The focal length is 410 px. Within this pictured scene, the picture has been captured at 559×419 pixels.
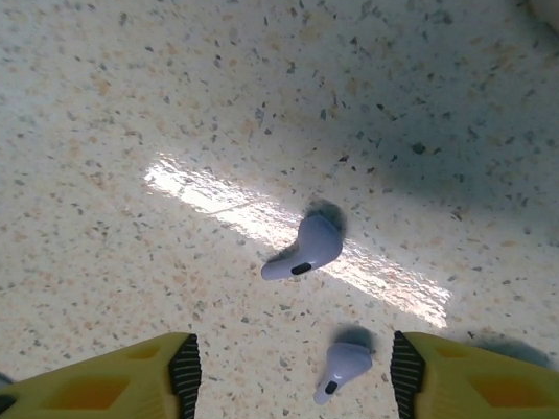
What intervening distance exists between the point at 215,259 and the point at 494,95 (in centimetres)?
10.7

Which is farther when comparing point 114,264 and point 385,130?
point 114,264

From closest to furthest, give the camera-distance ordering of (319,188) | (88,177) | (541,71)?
(541,71)
(319,188)
(88,177)

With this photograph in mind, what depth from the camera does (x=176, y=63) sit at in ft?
0.438

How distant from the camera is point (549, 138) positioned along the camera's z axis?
0.112 metres

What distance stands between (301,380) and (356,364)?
0.031m

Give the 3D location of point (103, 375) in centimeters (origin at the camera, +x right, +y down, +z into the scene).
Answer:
(-3.0, 2.9, 7.1)

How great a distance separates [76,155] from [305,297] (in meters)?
0.101

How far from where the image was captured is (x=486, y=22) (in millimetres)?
107

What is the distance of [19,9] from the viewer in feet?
0.465

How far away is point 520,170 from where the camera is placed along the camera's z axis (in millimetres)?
117

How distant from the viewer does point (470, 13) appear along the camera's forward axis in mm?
107

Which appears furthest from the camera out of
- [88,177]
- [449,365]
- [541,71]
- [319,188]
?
[88,177]

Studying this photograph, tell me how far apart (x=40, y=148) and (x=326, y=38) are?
0.383ft

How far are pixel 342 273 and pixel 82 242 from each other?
0.106m

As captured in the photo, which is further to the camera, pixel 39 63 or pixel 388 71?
pixel 39 63

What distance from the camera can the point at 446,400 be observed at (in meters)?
0.063

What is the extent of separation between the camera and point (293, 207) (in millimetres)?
139

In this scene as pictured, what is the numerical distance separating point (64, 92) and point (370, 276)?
12.7 centimetres

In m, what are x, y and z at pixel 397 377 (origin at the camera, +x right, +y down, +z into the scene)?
(0.026, 0.037, 0.089)

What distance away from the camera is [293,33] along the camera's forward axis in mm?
121

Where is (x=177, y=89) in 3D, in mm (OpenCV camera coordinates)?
(-34, -40, 136)
